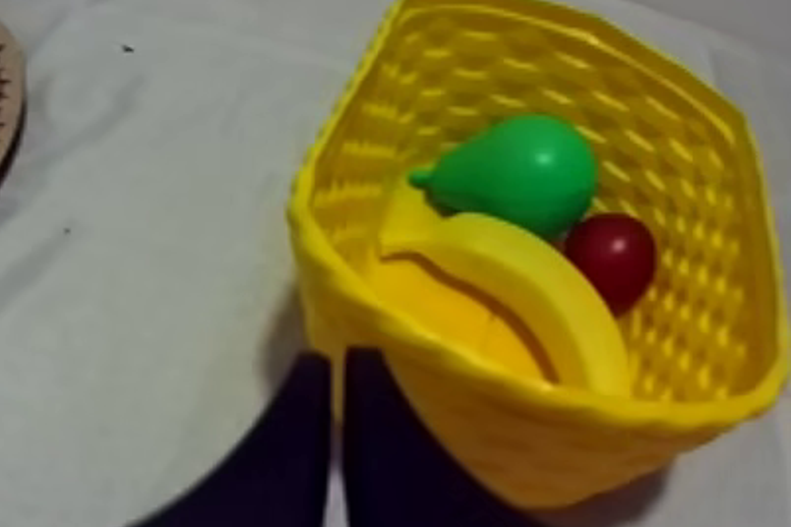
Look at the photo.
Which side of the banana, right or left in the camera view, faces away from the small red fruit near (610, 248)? Left
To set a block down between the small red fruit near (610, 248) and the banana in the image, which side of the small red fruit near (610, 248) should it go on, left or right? Left
